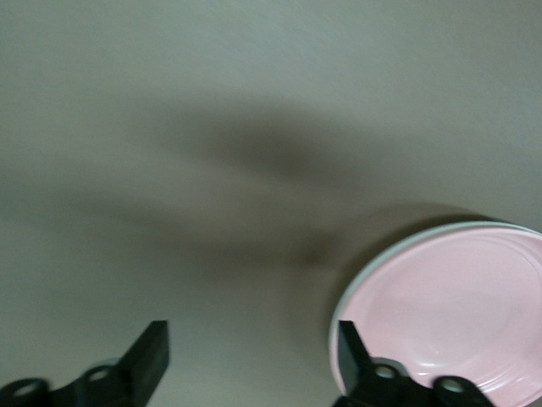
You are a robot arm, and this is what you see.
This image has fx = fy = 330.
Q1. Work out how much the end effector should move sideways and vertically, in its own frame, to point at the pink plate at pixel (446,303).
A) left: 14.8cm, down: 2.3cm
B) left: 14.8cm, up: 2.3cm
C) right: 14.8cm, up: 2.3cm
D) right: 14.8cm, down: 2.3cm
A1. D

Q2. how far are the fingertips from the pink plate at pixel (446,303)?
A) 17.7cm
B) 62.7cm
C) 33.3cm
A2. A

